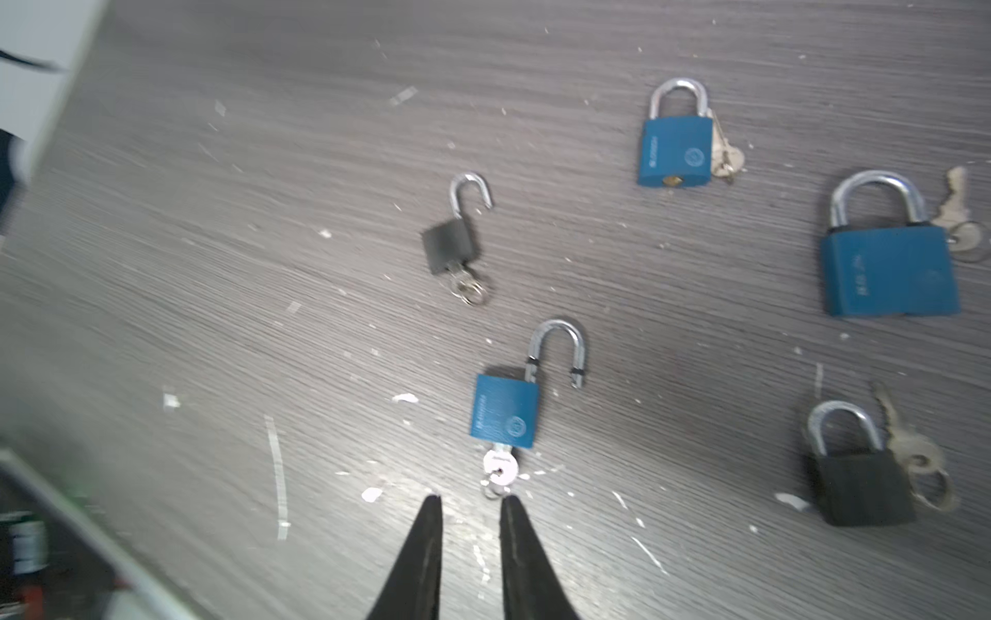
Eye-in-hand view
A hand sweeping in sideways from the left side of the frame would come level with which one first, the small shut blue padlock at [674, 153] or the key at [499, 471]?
the key
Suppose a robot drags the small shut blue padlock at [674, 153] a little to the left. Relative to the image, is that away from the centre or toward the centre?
toward the centre
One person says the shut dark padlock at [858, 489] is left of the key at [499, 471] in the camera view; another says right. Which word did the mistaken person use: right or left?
left
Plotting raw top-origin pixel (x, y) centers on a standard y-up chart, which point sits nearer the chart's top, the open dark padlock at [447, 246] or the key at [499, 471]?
the key
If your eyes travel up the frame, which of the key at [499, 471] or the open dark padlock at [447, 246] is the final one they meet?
the open dark padlock
